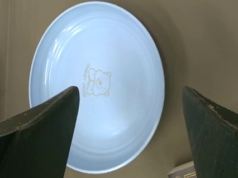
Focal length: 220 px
Do you need to move left to be aligned with the light blue plate at (97, 87)? Answer in JSON.
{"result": true}
Please estimate how far the light blue plate at (97, 87) lies ahead of the gripper tips along its pointing axis. Use cm. Answer in JSON.
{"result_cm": 6.6}
